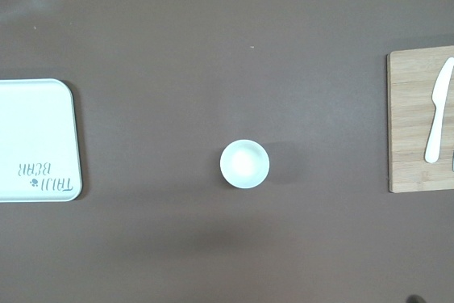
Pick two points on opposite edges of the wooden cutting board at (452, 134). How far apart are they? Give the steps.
True size: about 23.6 cm
Edge pixels: (451, 46), (453, 188)
Size in the image = sqrt((453 - 451)^2 + (188 - 46)^2) = 142 px
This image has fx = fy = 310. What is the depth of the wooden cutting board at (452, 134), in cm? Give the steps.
Depth = focal length * true size / size in the image = 310 * 23.6 / 142 = 51.5 cm
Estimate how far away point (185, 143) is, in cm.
56.7
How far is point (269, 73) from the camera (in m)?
0.541
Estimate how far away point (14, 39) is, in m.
0.548
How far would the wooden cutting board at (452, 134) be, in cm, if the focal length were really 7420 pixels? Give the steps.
Depth = focal length * true size / size in the image = 7420 * 23.6 / 142 = 1233.2 cm
